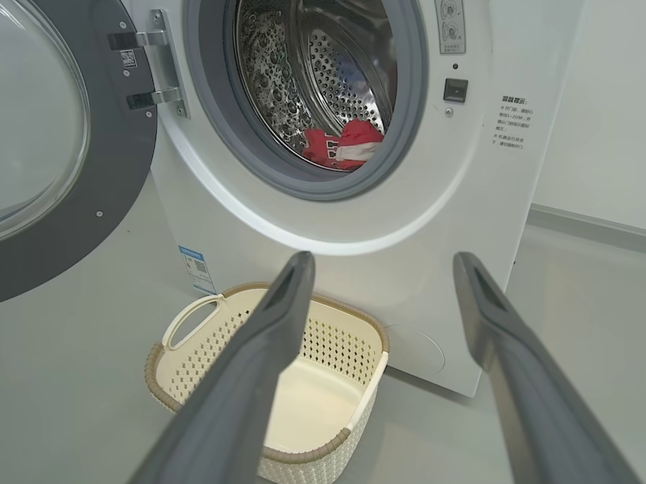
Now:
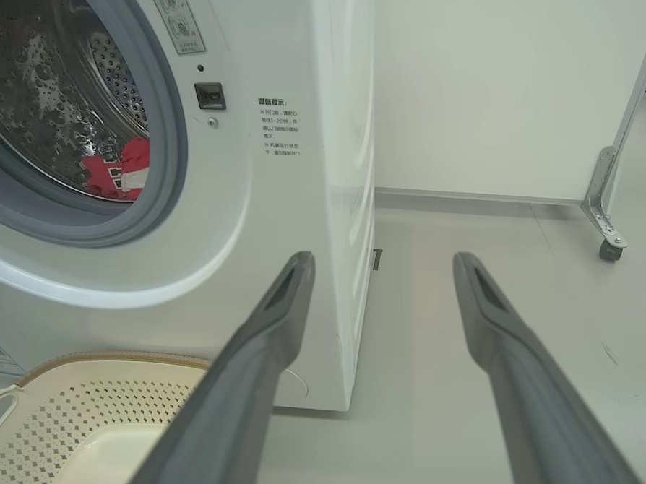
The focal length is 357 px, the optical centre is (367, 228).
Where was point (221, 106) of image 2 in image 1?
[461, 99]
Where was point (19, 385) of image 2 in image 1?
[224, 295]
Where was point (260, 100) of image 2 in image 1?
[504, 98]
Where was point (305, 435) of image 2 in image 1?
[430, 407]
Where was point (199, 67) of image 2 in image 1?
[454, 65]
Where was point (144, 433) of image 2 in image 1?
[296, 363]
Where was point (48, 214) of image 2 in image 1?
[279, 167]
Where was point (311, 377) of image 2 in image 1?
[453, 354]
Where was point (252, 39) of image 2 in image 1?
[516, 47]
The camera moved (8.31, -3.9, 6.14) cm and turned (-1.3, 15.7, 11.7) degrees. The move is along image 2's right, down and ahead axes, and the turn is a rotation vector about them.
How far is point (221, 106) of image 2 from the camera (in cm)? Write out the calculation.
Same point in image 1: (461, 99)
Lens distortion: small
Corrected for the turn = (461, 99) rotated by (1.3, -15.7, -11.7) degrees = (334, 87)
Disparity in x = 334 − 221 = 113 px
Pixels from centre = 334 − 367 = -33 px
Depth = (focal length × move right − pixels from centre × move ahead) ÷ disparity = (357 × 8.31 − (-33) × 6.14) ÷ 113 = (2966.67 − (-202.62)) ÷ 113 = 3169.29 ÷ 113 = 28.0 cm
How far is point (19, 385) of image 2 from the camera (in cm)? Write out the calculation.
Same point in image 1: (224, 295)
Lens distortion: too large to triangulate
Depth ≈ 39.6 cm
